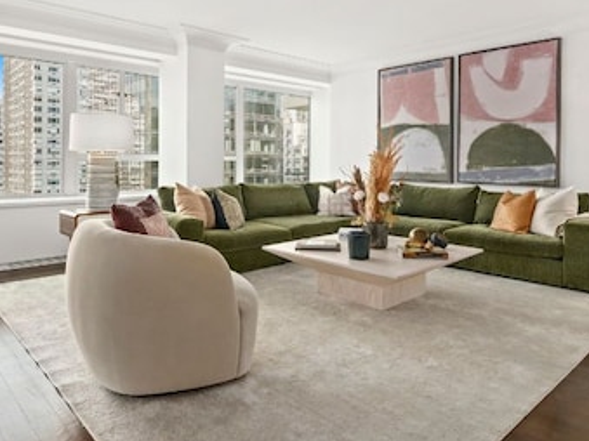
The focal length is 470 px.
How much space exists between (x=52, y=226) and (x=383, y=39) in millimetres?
4358

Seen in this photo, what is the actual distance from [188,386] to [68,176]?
3.82 m

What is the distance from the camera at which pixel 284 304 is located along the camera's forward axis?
143 inches

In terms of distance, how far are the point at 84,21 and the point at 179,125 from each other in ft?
5.02

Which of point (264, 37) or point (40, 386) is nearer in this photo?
point (40, 386)

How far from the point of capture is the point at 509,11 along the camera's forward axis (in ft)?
15.1

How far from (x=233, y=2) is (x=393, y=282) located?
9.66ft

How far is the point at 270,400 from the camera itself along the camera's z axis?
88.8 inches

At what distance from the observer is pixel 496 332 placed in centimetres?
317

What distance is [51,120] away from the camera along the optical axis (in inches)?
199

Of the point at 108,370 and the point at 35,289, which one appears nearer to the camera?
the point at 108,370

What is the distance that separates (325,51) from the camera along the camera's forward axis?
619cm

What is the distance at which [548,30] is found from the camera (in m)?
5.00

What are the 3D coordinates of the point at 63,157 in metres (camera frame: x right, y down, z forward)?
(-2.63, -0.73, 5.17)

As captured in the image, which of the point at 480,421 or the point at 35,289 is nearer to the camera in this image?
the point at 480,421

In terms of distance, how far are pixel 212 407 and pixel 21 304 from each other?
2216 mm

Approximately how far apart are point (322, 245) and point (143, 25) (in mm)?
3218

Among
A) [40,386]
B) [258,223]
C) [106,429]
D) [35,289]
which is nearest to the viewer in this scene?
[106,429]

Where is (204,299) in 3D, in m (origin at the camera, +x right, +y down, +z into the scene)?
(-0.42, 0.35, 2.22)

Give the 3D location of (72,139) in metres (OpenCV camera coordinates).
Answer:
(-2.04, -0.75, 4.15)

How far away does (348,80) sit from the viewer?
700cm

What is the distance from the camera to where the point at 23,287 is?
4.03 m

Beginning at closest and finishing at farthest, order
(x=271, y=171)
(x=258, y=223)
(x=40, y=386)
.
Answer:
1. (x=40, y=386)
2. (x=258, y=223)
3. (x=271, y=171)
